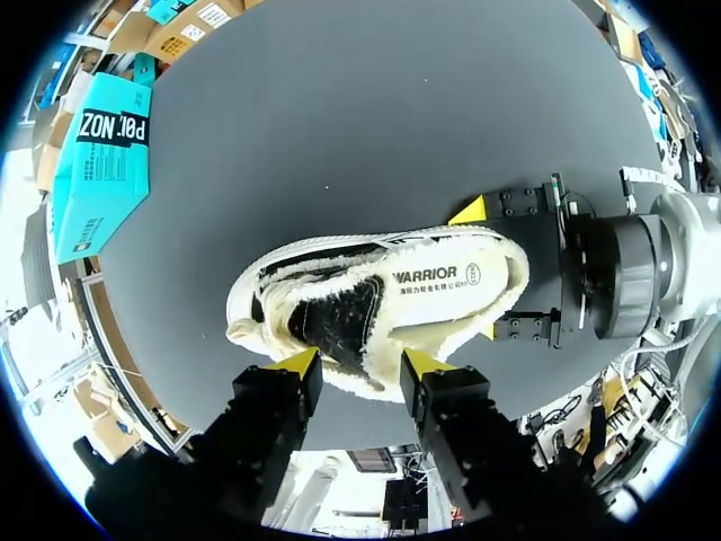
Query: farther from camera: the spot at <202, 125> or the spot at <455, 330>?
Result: the spot at <202, 125>
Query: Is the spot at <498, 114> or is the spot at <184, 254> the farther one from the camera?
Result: the spot at <184, 254>
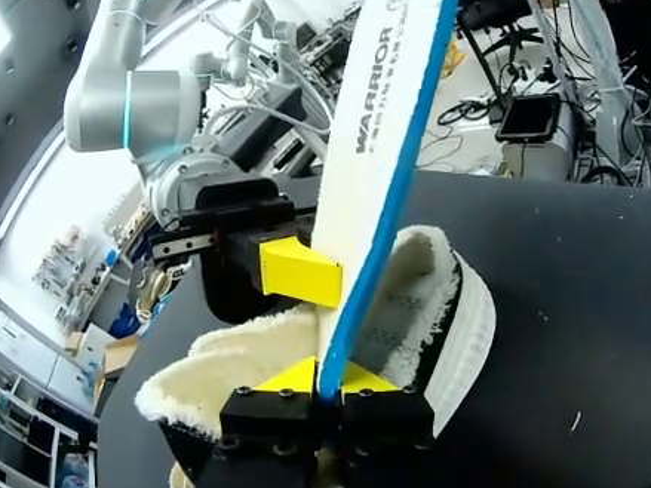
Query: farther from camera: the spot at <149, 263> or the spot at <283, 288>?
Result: the spot at <149, 263>
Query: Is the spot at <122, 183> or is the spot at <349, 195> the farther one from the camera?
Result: the spot at <122, 183>
